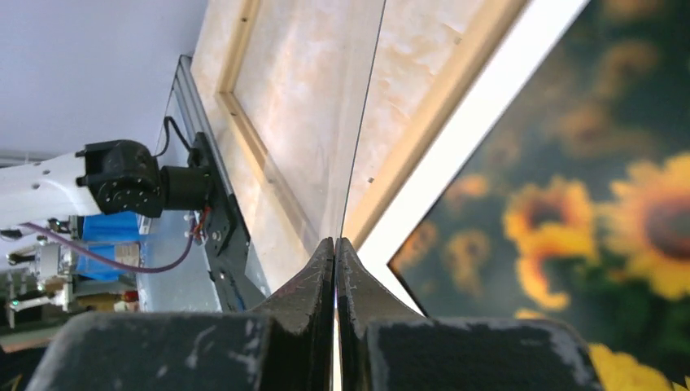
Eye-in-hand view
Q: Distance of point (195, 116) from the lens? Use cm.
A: 58.6
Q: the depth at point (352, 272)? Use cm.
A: 10.5
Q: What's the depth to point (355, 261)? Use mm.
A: 115
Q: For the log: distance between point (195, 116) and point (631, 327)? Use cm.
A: 60.7
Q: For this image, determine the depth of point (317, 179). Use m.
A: 0.323
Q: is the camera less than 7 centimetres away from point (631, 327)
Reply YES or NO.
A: NO
